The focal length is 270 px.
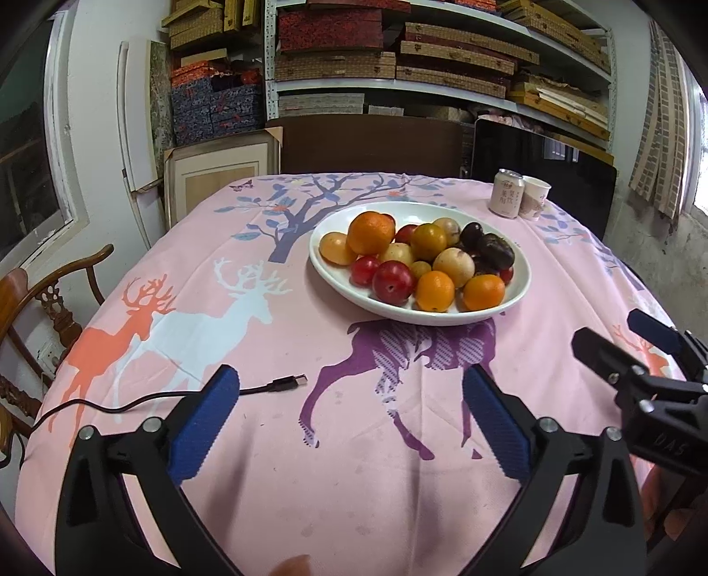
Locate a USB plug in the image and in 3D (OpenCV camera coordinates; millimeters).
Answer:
(290, 383), at (-43, 66, 186)

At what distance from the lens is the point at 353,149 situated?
1.08 meters

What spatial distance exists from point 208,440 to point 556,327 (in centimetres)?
31.8

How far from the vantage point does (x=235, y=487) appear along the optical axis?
12.6cm

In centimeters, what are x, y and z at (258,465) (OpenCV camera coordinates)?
(-5.9, 11.0, 14.1)

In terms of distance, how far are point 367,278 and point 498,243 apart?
0.14 meters

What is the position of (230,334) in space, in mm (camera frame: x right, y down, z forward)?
(-108, 38, 227)

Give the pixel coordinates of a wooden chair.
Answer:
(48, 301)

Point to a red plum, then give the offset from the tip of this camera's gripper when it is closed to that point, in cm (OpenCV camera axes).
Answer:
[393,283], offset (3.8, -4.2, 10.4)

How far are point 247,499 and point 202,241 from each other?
0.34 m

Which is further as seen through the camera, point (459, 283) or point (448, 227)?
point (448, 227)

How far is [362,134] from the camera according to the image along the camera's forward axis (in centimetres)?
105.4

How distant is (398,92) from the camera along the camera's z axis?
102.4 centimetres

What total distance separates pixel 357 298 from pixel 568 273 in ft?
1.12

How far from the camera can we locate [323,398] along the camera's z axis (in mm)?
186

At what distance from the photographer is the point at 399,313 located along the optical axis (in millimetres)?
206

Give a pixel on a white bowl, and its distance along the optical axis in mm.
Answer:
(522,283), 241 mm

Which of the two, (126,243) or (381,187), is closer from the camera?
(381,187)

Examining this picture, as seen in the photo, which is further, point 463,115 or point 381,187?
point 463,115

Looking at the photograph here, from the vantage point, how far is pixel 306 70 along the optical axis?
2.901 ft

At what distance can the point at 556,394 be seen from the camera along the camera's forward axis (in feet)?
0.57

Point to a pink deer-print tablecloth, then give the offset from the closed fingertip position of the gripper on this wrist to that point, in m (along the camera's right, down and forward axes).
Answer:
[199, 310], offset (-0.151, -0.016, 0.113)
